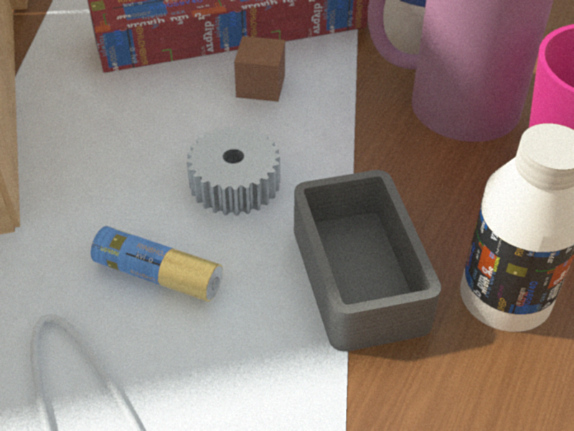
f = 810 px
Q: Estimate depth: the block @ 260,68. [centimeters] Format: JSON
A: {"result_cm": 53.1}
Q: I'm trying to figure out if the tray @ 364,261 or pixel 224,38 is closer to the camera. Which? Format: JSON
A: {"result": "tray @ 364,261"}
Q: What's the 3D distance the block @ 260,68 to the tray @ 364,261 (centimeters)? Format: JSON
A: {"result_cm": 15.8}
Q: From the camera, how far is the gear @ 234,170 (centimeters)? Format: JSON
A: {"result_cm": 47.2}
Q: How much distance separates the camera from the battery @ 156,263 (centimeters)? Format: JSON
A: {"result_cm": 42.8}
Q: What's the distance to pixel 302,17 from the camera position (centimeters)? Format: JSON
A: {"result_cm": 58.5}
Q: Is pixel 49,292 or is pixel 350,5 the farther one from the camera? Format: JSON
A: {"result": "pixel 350,5"}
